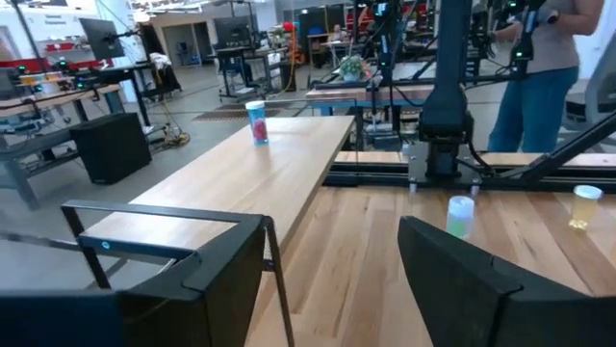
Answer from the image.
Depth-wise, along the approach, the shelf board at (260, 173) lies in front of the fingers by 10 inches.
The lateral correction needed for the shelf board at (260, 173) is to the left.
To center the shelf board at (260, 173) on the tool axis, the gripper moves 3 inches left and 3 inches down.
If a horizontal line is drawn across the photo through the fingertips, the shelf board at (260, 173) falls above it.
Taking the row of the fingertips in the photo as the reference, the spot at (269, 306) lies below it.
